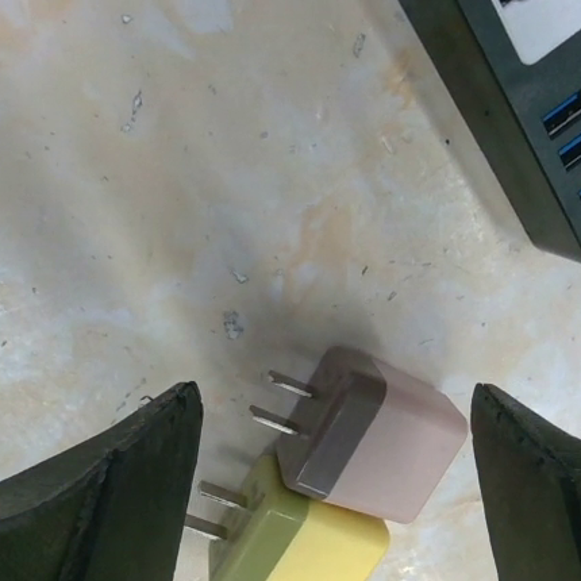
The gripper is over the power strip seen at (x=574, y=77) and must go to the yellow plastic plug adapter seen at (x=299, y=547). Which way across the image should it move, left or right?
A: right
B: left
B

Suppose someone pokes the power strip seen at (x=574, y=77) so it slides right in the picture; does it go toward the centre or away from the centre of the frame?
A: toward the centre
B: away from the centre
B

